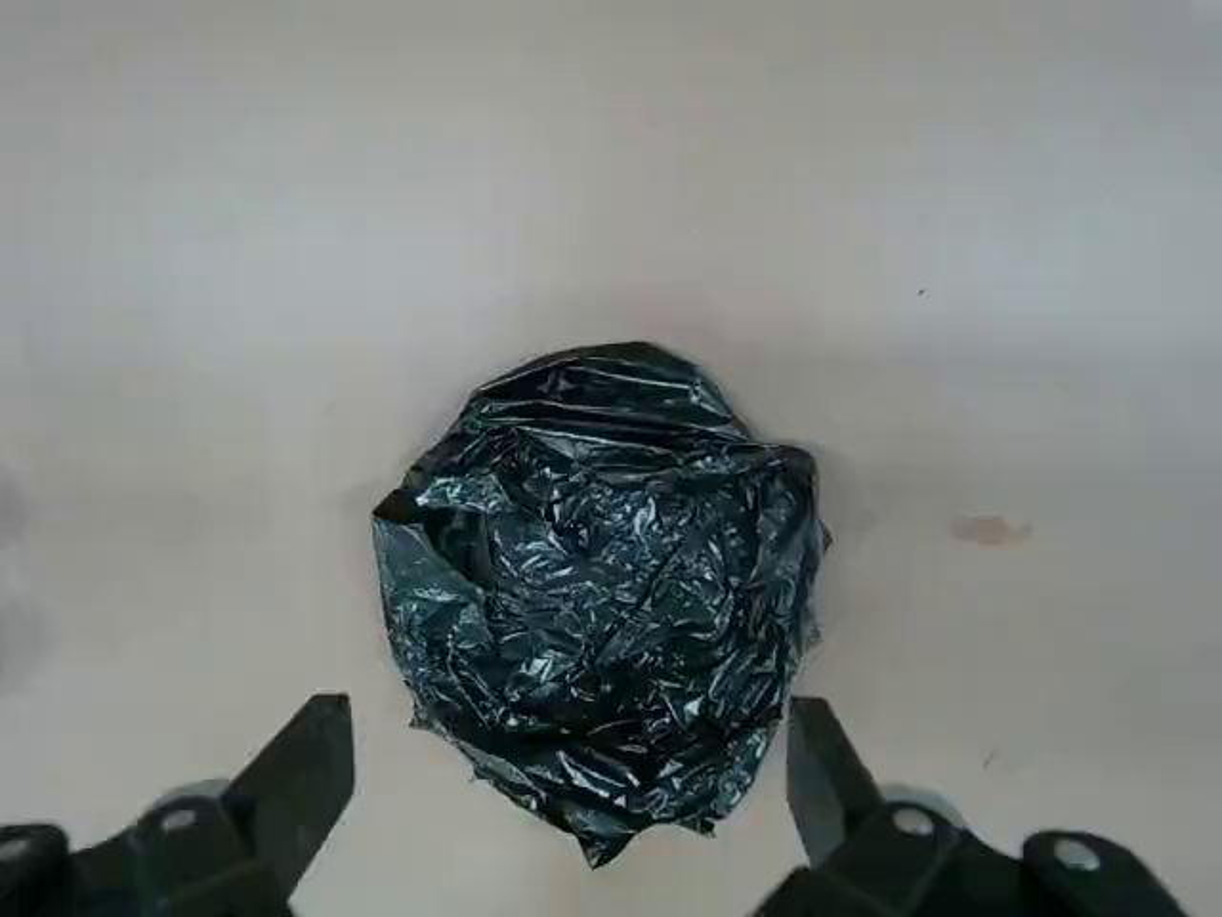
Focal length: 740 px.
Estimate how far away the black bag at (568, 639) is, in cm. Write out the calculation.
True size ≈ 33.4 cm
Edges: (471, 766), (739, 420)
Size in pixels = √((739 - 471)² + (766 - 420)²) = 438 px
Depth = focal length · true size / size in pixels = 740 · 33.4 / 438 = 56.4 cm
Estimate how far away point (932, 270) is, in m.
0.540
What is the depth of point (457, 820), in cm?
63.6
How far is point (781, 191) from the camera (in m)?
0.527
